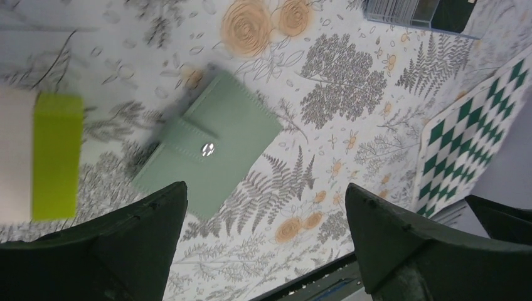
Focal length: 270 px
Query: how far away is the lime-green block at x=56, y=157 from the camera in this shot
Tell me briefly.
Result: It's 13.4 cm away.
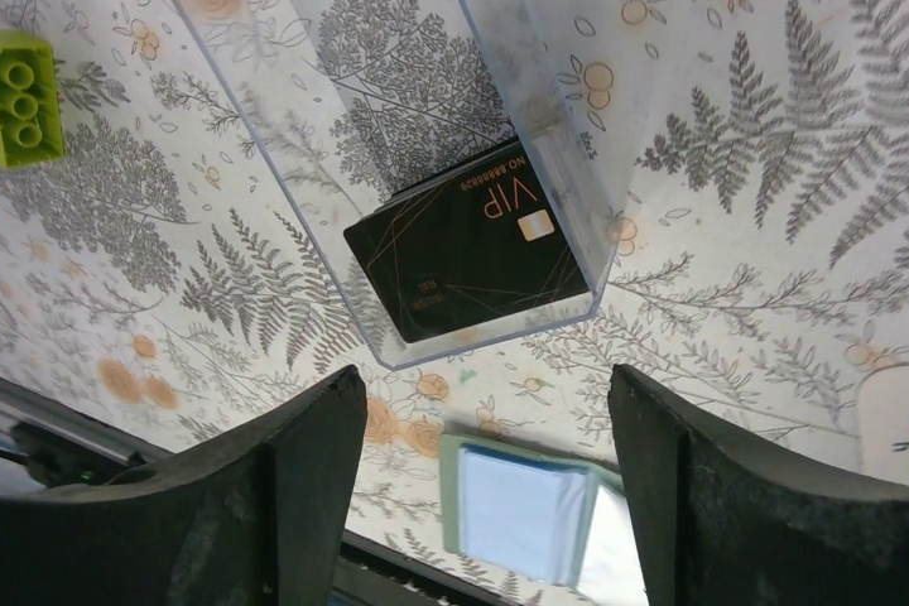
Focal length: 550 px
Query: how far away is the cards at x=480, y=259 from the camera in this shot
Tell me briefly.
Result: It's 19.8 cm away.
